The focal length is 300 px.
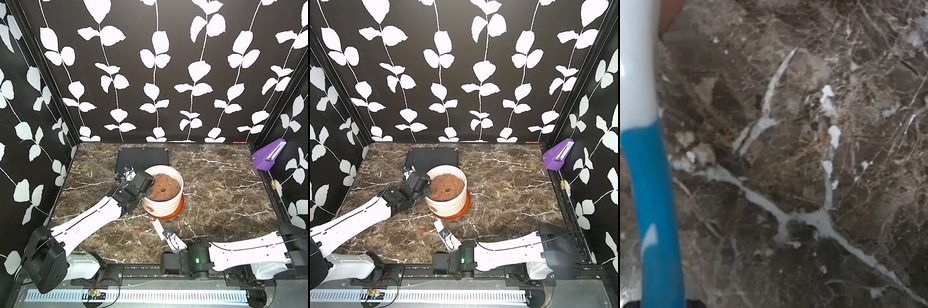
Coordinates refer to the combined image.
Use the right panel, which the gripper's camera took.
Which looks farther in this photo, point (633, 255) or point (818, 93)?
point (818, 93)

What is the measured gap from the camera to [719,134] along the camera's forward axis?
171mm

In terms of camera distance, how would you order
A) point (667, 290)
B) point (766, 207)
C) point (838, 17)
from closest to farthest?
point (667, 290) < point (766, 207) < point (838, 17)

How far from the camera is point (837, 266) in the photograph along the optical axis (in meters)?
0.214

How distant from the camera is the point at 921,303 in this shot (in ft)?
0.814

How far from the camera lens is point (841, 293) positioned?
215 mm

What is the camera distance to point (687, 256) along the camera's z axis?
0.534 ft

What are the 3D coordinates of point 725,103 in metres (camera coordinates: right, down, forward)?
(-0.027, -0.027, 0.172)

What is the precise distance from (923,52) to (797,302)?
0.564 feet

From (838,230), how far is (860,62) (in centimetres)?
9.8

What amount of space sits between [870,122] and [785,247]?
3.60 inches

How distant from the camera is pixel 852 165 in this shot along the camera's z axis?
0.716ft

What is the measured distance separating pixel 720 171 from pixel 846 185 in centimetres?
8.2

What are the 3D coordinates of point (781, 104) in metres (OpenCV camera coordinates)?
(0.003, -0.027, 0.191)

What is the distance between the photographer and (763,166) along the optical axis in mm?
186

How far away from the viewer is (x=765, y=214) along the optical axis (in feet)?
0.614

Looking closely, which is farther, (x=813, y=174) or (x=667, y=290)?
(x=813, y=174)

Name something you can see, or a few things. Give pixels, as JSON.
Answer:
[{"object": "white brush", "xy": [633, 1]}]
